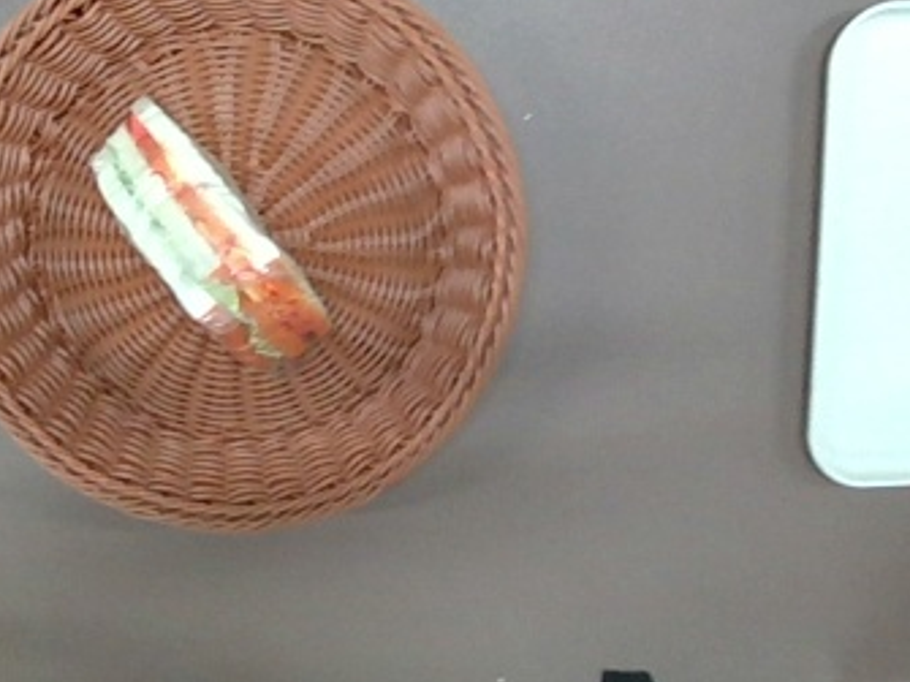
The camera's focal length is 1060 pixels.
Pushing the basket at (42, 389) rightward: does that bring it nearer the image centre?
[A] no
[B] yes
B
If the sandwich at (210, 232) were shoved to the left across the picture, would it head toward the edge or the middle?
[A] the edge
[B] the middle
A
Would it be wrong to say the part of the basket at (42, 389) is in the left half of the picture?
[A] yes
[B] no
B
